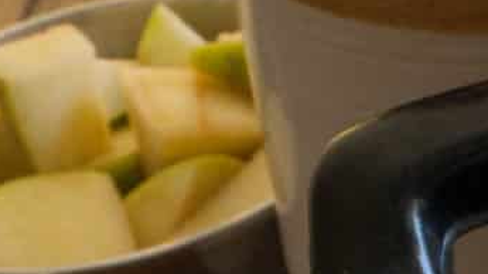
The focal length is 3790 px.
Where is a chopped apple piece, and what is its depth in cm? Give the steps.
Pixel: (187, 116)
Opposite edges: (126, 99), (259, 136)
Size in pixels = √((259 − 126)² + (136 − 99)²) = 138 px
Actual size ≈ 2.5 cm
Depth = focal length × actual size / size in pixels = 3790 × 2.5 / 138 = 68.7 cm
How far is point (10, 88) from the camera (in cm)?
69.5
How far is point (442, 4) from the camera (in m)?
0.582
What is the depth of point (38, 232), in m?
0.683
